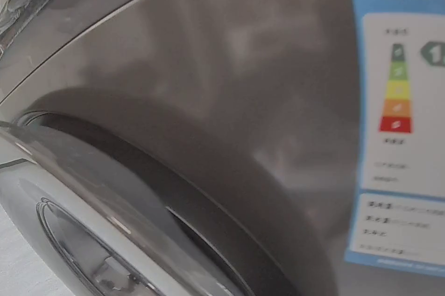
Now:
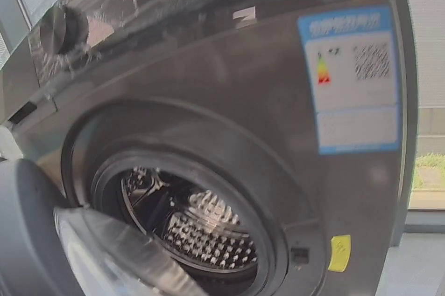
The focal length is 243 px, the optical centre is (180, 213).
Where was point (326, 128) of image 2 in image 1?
[370, 224]
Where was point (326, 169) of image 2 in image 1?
[352, 279]
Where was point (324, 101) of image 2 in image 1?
[384, 174]
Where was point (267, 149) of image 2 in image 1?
[249, 229]
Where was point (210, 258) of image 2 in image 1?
hidden
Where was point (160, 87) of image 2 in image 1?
[76, 99]
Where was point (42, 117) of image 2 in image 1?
out of view
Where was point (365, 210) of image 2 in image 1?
out of view
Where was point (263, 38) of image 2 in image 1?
out of view
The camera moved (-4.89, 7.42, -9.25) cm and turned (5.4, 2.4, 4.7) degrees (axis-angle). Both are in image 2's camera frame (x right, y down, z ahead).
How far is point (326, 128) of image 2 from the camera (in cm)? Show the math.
Same point in image 1: (370, 224)
Lens distortion: too large to triangulate
Estimated depth ≈ 17.2 cm
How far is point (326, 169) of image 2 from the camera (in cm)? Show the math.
Same point in image 1: (352, 279)
Lens distortion: too large to triangulate
Estimated depth ≈ 19.2 cm
